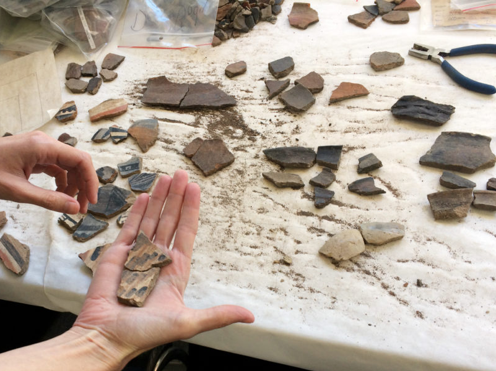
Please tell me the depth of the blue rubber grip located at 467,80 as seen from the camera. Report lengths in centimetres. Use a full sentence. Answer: In camera coordinates, the blue rubber grip located at 467,80 has a depth of 70 centimeters.
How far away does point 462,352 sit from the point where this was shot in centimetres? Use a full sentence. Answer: Looking through the camera, point 462,352 is about 49 centimeters away.
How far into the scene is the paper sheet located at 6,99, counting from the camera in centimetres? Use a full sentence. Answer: The estimated depth of the paper sheet located at 6,99 from the camera is 78 centimeters.
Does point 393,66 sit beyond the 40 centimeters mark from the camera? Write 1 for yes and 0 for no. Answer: 1
